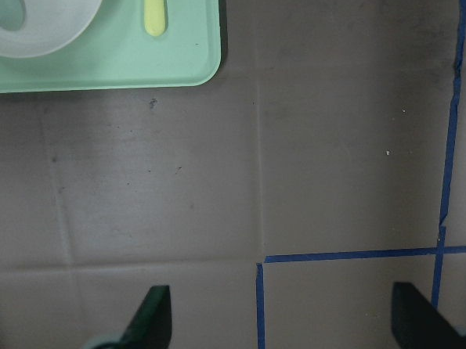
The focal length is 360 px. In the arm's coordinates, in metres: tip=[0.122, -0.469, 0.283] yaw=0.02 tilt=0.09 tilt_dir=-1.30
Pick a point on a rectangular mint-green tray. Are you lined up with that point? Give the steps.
Rectangular mint-green tray: pixel (113, 55)
Spot straight below the gripper: (258, 166)
Error right in the picture: about -0.157 m
Error up in the picture: about 0.133 m
Picture right, in the arm's axes = (cos(yaw), sin(yaw)) = (cos(0.02), sin(0.02)) = (1.000, 0.020)
Picture up, in the arm's axes = (-sin(yaw), cos(yaw)) = (-0.020, 1.000)
Move = error right * picture right + error up * picture up = -0.157 * (1.000, 0.020) + 0.133 * (-0.020, 1.000) = (-0.160, 0.130) m
New position = tip + move = (0.122, -0.469) + (-0.160, 0.130) = (-0.038, -0.339) m
Distance to move = sqrt((-0.160)^2 + 0.130^2) = 0.206 m
Lined up (within 0.02 m)? 0.206 >= 0.02, so no
